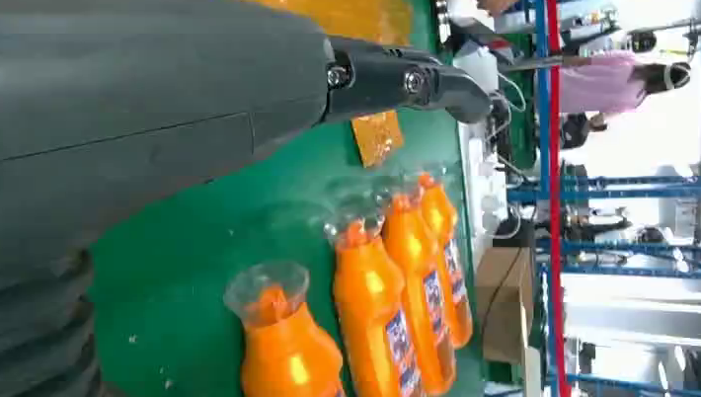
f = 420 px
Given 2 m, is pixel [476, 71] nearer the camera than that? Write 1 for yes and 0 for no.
1

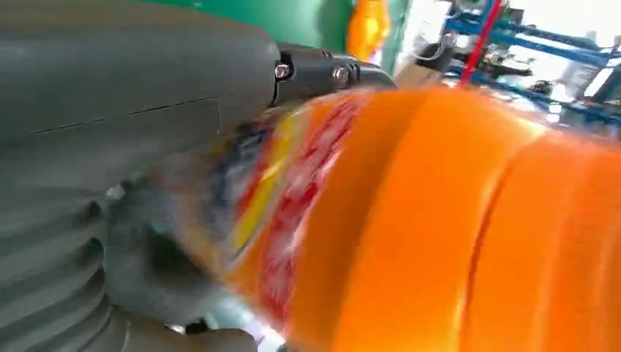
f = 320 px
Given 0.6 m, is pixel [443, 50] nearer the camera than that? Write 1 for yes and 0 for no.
0

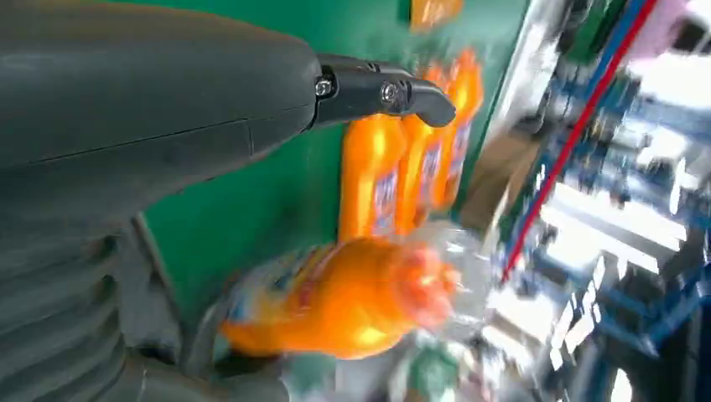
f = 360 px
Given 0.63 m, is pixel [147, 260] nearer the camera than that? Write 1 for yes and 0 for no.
1

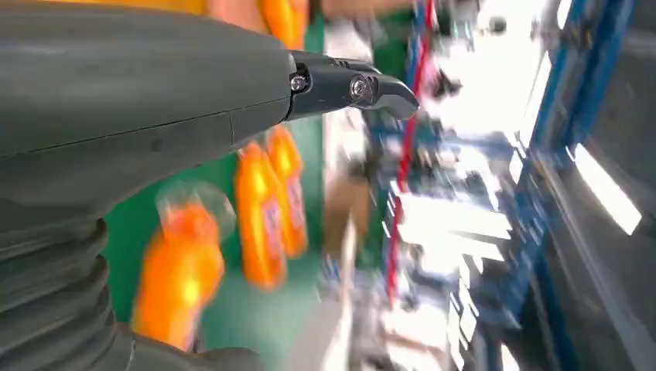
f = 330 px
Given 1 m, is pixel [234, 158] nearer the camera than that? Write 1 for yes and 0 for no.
1

